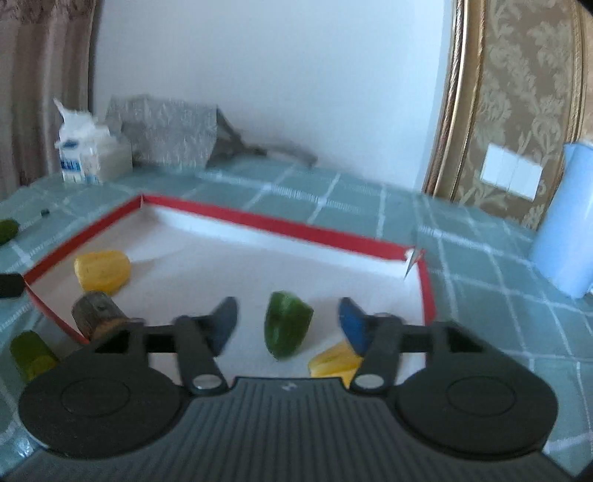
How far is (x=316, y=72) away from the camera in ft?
2.00

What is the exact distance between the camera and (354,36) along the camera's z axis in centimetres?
53.8

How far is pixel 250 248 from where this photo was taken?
10.95 inches

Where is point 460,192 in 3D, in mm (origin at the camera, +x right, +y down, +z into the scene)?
(400, -98, 547)

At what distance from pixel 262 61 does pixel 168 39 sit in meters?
0.36

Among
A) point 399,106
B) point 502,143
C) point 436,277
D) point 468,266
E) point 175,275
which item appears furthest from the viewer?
point 399,106

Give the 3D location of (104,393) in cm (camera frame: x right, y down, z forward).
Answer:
(-4.1, 3.5, 4.4)

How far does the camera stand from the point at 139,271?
9.00 inches

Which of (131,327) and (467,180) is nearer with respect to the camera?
(131,327)

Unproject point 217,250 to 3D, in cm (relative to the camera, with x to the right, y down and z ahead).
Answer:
(-7.1, 1.5, 27.0)

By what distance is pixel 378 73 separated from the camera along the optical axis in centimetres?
56.6

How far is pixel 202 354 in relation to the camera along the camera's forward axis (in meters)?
0.07

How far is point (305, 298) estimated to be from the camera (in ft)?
0.74

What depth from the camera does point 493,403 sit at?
3.9 centimetres

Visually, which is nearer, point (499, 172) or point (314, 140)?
point (499, 172)

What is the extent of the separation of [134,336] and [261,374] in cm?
11.1

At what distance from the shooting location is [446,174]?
53.5 cm

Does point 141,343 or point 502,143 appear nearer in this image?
point 141,343

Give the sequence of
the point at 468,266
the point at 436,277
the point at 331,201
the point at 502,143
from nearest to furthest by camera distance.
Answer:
the point at 436,277, the point at 468,266, the point at 331,201, the point at 502,143

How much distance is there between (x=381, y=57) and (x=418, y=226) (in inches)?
17.85

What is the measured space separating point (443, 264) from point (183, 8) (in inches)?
37.75

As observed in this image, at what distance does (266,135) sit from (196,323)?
70.9 centimetres

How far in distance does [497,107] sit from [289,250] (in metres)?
0.57
